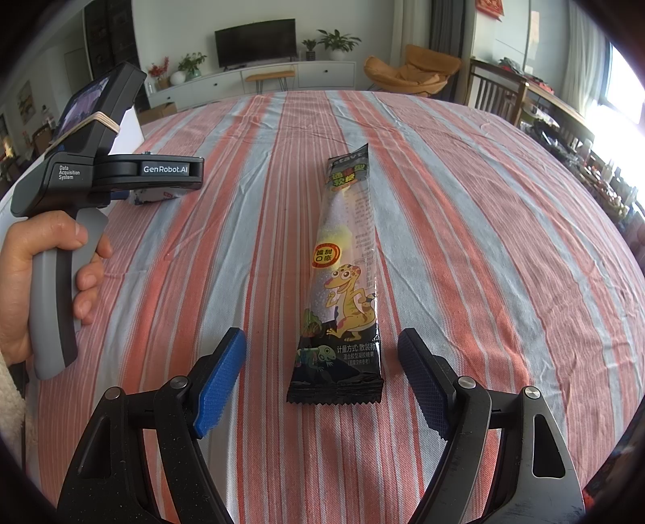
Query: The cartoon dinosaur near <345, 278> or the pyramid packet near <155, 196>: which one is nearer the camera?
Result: the cartoon dinosaur
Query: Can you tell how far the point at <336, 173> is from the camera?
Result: approximately 7.4 inches
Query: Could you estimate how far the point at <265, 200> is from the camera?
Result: approximately 7.5 inches
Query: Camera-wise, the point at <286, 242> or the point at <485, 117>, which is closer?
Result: the point at <286, 242>
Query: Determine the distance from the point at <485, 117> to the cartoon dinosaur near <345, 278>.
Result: approximately 24.1 inches
